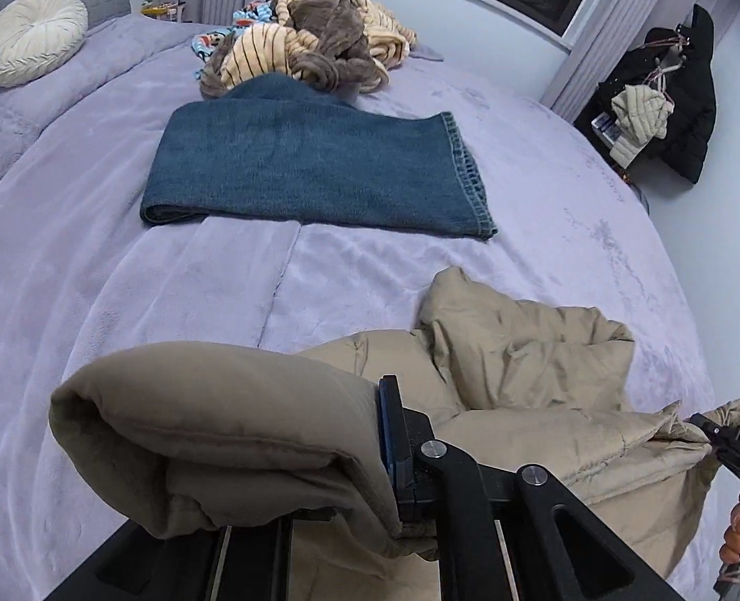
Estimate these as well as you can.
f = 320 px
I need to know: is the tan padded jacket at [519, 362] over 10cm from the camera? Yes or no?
Yes.
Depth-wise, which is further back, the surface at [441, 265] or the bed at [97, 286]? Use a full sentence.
Comparing the surface at [441, 265] with the bed at [97, 286], the object at greater depth is the surface at [441, 265].
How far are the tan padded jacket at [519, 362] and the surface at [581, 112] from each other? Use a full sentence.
The vector from the tan padded jacket at [519, 362] to the surface at [581, 112] has a length of 164.3cm.
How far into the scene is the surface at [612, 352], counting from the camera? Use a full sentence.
The surface at [612, 352] lies at roughly 26.2cm from the camera.
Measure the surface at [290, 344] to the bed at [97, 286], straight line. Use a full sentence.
The actual distance between the surface at [290, 344] and the bed at [97, 286] is close to 19.4cm.
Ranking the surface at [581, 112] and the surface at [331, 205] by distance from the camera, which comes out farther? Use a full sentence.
Of the surface at [581, 112] and the surface at [331, 205], the one with the larger depth is the surface at [581, 112].
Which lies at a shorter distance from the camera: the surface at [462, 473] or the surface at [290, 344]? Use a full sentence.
Checking the surface at [462, 473] against the surface at [290, 344], the one with less depth is the surface at [462, 473].
